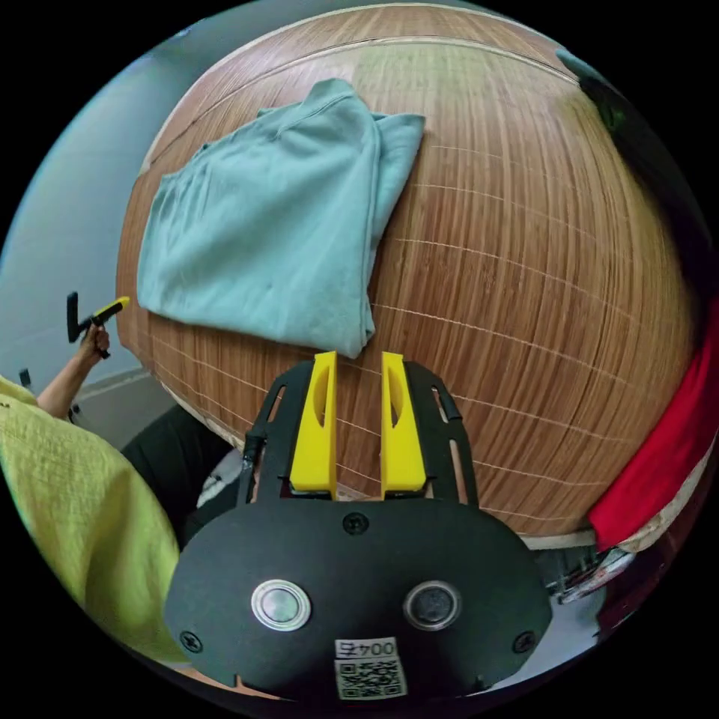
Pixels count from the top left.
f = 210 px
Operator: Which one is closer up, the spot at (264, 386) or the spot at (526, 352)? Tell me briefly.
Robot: I'd say the spot at (526, 352).
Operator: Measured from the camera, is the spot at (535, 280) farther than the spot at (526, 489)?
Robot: no
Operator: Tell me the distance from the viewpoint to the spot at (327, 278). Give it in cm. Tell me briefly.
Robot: Close to 17.7 cm.
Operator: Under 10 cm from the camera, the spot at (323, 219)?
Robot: no
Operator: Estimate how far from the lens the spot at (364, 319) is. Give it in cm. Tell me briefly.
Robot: Around 18.0 cm.
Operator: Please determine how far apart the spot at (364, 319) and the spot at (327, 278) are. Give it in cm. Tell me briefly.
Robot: That's roughly 5.0 cm.
